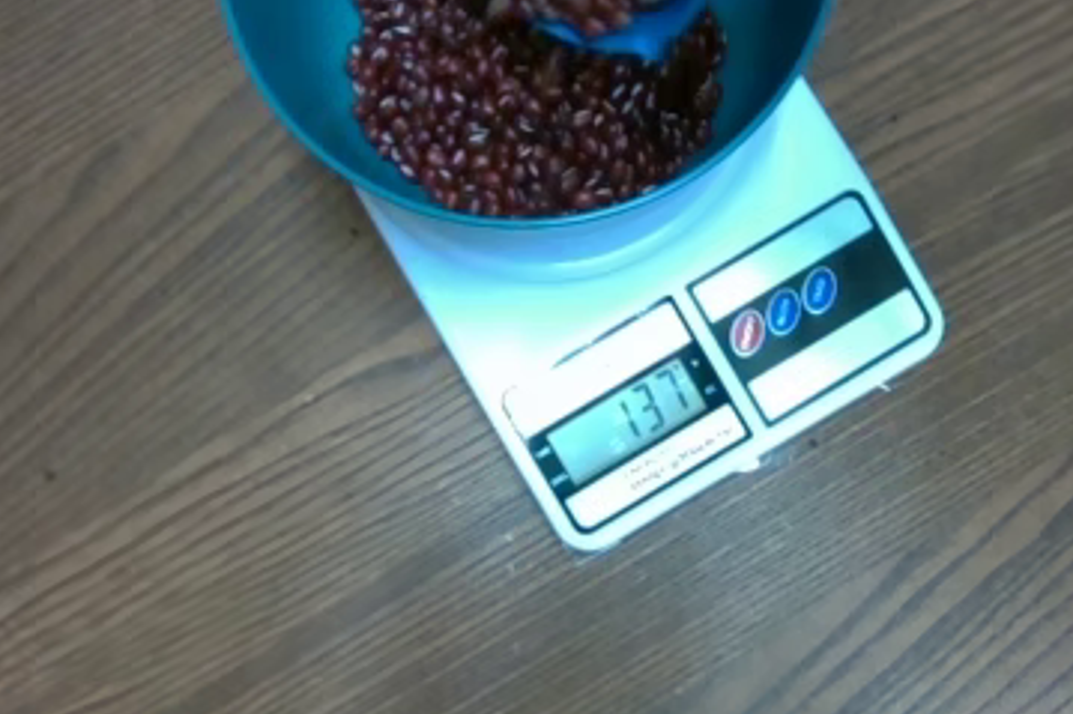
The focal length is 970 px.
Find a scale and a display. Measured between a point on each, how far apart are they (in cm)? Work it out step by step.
Scale: at (673, 330), depth ≈ 33.1 cm
Display: at (659, 404), depth ≈ 33.2 cm
Gap across the image ≈ 2.6 cm
Depth gap = 33.2 − 33.1 = 0.1 cm
Distance = √(gap across the image² + depth gap²) = √(2.6² + 0.1²) = 2.6 cm
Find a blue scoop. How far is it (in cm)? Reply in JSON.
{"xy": [641, 40], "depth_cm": 30.4}
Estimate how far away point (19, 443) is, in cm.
35.0
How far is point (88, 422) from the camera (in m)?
0.350
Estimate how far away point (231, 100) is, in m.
0.359
